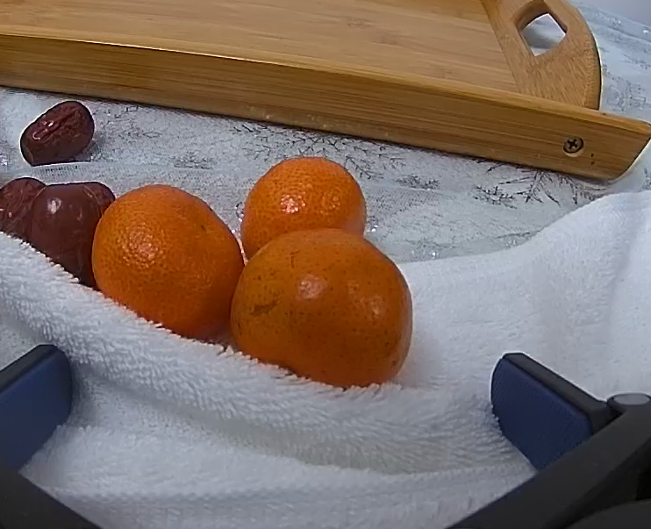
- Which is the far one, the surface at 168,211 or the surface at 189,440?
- It would be the surface at 168,211.
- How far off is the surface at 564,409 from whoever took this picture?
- 107 mm from the camera.
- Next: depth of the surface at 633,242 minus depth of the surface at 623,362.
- That's about 30 mm.
